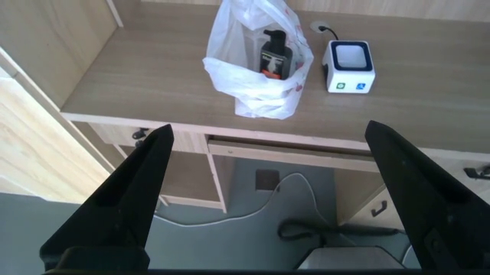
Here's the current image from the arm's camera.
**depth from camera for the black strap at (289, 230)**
1.117 m

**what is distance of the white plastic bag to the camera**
0.627 m

